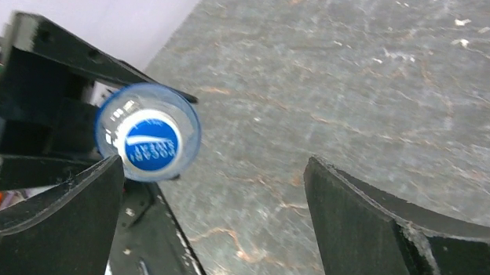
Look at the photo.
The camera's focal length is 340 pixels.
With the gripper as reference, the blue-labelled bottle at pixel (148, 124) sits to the left.
